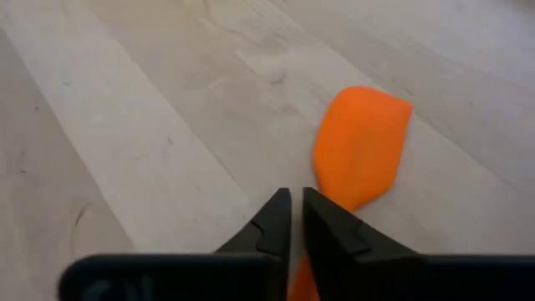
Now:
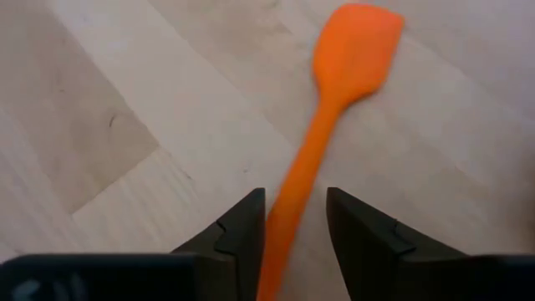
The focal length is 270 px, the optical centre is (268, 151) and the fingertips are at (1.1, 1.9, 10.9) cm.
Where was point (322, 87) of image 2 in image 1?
[324, 188]
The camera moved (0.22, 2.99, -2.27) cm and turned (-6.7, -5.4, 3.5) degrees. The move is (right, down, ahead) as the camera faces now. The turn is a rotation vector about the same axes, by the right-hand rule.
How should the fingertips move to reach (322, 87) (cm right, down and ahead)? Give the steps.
Same point in image 1: (324, 188)
Lens distortion: small
Without the rotation = (324, 188) rotated by (6.7, 5.4, -3.5) degrees = (352, 152)
Shift in y = 152 − 87 = 65 px
Pixels from centre = 152 − 151 = 1 px
Depth = (focal length × move down − pixels from centre × move ahead) / shift = (270 × 2.99 − 1 × (-2.27)) / 65 = (807.3 − (-2.27)) / 65 = 809.57 / 65 = 12.5 cm
Right of the camera = (x − centre x) × depth / focal length = (322 − 268) × 12.5 / 270 = 2.5 cm
Down from the camera = (y − centre y) × depth / focal length = (87 − 151) × 12.5 / 270 = -3.0 cm
From the fingertips = (right, down, depth) − fingertips = (2.5, -3.0, 12.5) − (1.1, 1.9, 10.9) = (1.4, -4.9, 1.6) cm
Is that point where the fingertips would close? no
